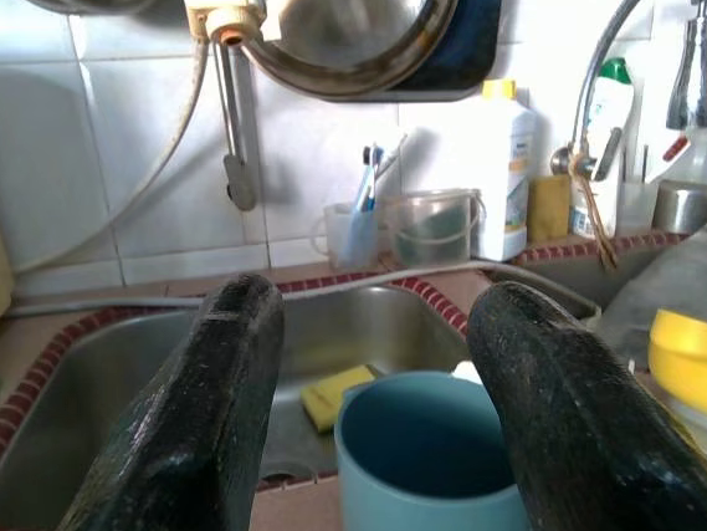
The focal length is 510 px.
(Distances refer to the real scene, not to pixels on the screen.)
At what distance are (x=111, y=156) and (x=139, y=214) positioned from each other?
0.076 metres

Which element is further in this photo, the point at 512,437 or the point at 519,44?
the point at 519,44

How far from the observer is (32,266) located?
59.0 cm

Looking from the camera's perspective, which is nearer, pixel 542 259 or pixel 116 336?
pixel 116 336

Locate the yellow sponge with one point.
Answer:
(336,393)

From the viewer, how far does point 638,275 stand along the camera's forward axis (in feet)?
2.360

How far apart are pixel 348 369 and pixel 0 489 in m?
0.395

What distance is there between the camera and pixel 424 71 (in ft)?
1.992

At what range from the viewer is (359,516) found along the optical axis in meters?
0.187

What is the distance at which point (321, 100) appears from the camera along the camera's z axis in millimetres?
623

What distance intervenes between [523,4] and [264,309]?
0.710m

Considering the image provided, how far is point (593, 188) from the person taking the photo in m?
0.702

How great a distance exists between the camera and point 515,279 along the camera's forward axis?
2.143 ft

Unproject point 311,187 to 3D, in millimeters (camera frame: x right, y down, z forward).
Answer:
(-56, -104, 657)

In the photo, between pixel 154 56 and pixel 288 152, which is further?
pixel 288 152

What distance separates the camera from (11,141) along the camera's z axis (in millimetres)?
551

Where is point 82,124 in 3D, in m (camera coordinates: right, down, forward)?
(-0.313, -0.162, 0.566)

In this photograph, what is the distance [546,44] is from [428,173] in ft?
0.773
